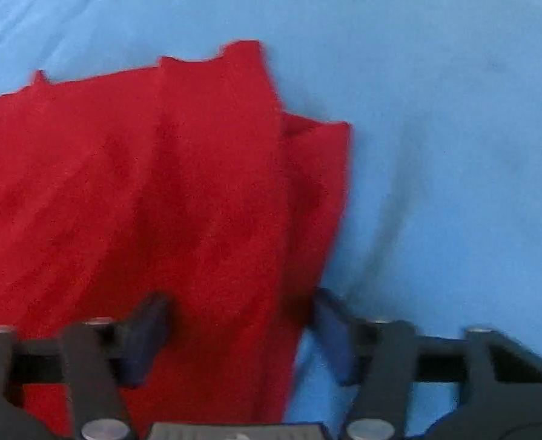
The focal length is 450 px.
How far back from the lens is the spot at column 13, row 296?
a. 16 cm
b. 4 cm
c. 8 cm
Answer: a
How much distance separates the camera from the spot at column 110, row 160?
a. 36 cm
b. 135 cm
c. 70 cm
d. 19 cm
Answer: d
At what distance from the camera does the spot at column 180, row 410 appear?
a. 8 cm
b. 13 cm
c. 4 cm
d. 3 cm
Answer: b
If I'm looking through this camera, how far away is the garment near column 85, row 183?
a. 36 cm
b. 18 cm
Answer: b
the spot at column 269, row 296 further than 7 cm from cam
a. No
b. Yes
Answer: b
